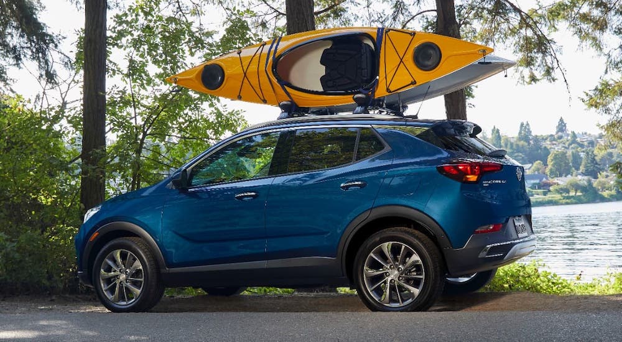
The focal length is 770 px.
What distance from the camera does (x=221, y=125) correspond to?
14289mm

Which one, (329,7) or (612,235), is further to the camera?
(612,235)

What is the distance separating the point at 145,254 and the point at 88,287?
370 cm

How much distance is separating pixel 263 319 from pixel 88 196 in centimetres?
642

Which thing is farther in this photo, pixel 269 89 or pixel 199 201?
pixel 269 89

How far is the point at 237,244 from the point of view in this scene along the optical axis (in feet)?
25.3

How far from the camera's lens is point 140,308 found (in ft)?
26.8

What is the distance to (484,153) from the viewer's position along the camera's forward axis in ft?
23.4

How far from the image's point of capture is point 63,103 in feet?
44.1

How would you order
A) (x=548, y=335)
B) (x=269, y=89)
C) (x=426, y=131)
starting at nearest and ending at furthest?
(x=548, y=335)
(x=426, y=131)
(x=269, y=89)

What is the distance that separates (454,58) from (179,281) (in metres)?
4.11

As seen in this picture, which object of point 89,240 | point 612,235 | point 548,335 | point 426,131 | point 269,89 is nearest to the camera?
point 548,335

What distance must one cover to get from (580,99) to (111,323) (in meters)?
18.8

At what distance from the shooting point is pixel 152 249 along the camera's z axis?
813cm

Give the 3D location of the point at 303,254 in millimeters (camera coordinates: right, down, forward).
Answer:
(-74, 798, 7391)

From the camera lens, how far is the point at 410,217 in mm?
6914

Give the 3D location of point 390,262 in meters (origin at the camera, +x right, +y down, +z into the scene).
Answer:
(0.73, 0.84, 7.09)

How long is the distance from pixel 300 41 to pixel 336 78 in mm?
731

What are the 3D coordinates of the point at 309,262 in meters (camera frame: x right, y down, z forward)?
(-0.01, 0.87, 7.36)

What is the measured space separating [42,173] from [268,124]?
219 inches

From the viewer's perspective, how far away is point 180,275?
8008 mm

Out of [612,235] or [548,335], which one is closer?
[548,335]

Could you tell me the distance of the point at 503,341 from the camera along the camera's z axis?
18.2ft
